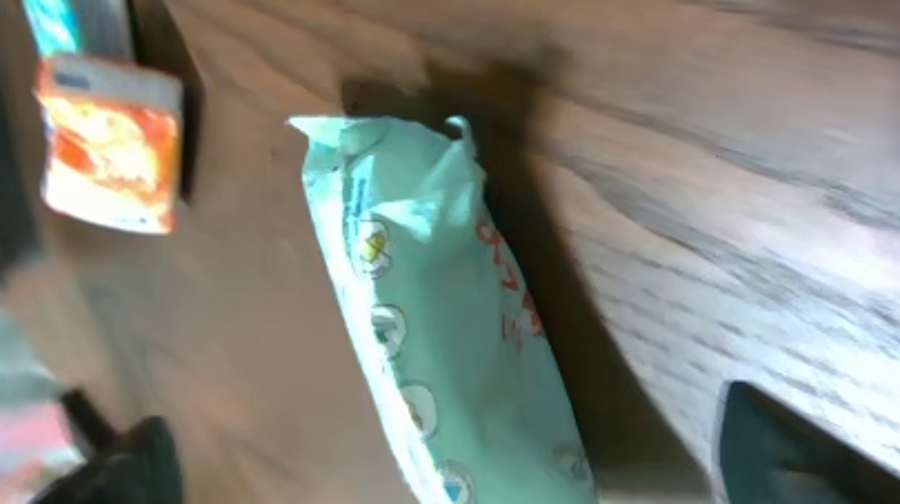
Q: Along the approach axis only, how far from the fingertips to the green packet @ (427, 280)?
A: around 0.060 m
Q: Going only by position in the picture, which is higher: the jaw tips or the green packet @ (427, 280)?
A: the green packet @ (427, 280)
